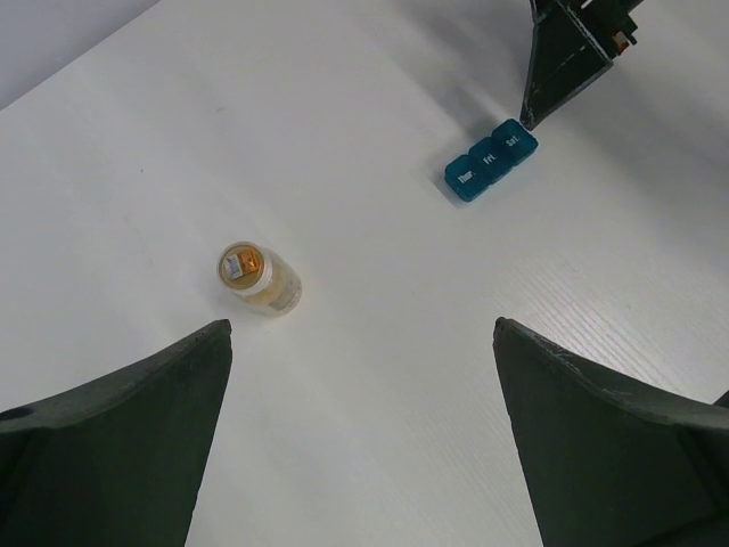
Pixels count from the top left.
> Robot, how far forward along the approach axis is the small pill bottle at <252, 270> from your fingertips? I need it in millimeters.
136
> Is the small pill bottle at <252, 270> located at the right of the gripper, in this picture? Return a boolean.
False
